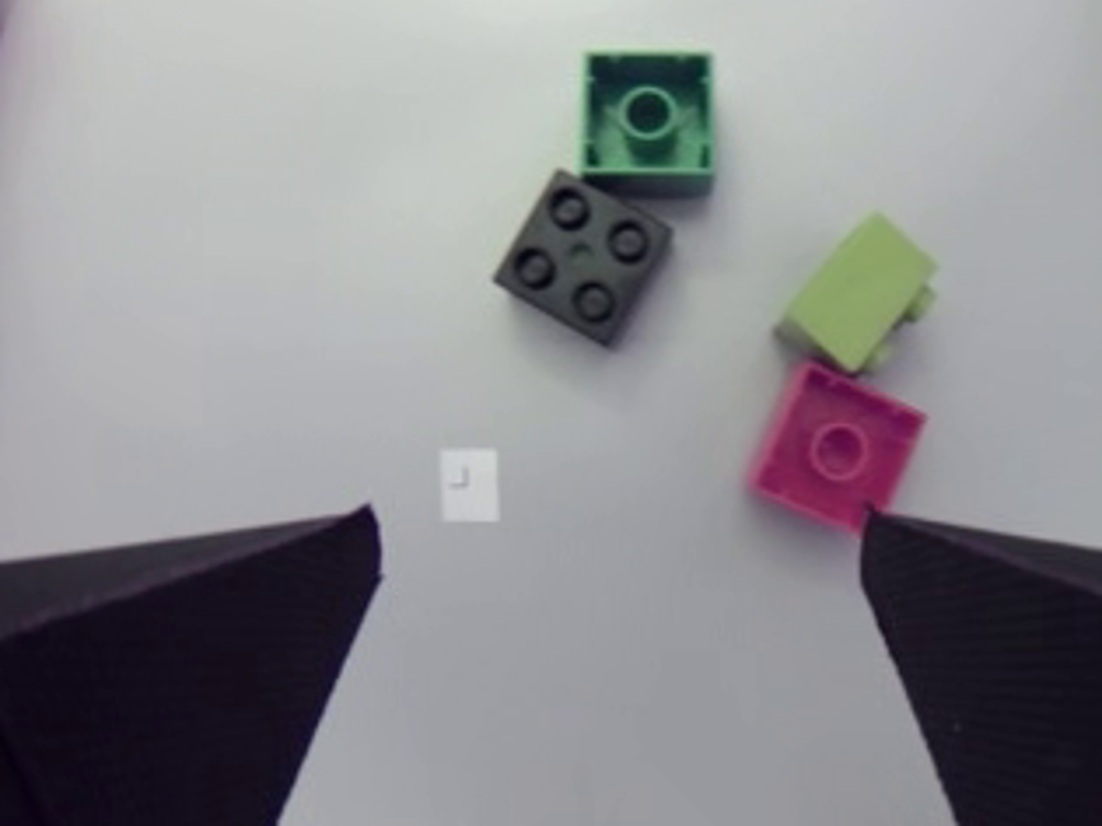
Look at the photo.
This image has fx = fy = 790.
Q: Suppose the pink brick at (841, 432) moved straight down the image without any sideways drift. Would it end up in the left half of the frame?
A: no
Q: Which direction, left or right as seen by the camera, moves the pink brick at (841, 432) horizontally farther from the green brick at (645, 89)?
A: right
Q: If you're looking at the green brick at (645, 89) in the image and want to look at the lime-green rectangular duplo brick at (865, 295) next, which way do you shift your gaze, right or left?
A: right
